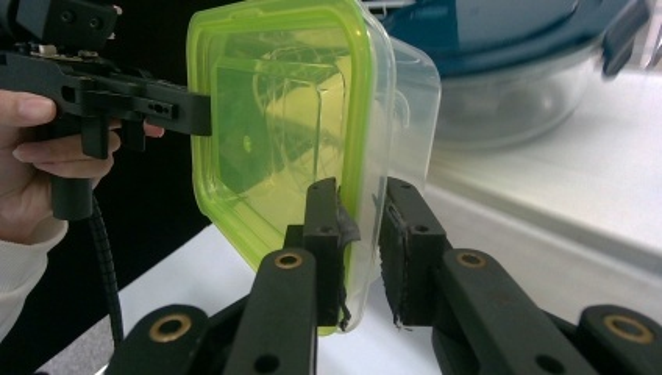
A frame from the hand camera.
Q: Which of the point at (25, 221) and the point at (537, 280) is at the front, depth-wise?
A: Should be the point at (25, 221).
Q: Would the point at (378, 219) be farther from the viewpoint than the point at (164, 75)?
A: no
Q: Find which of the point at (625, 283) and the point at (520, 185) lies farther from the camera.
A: The point at (520, 185) is more distant.
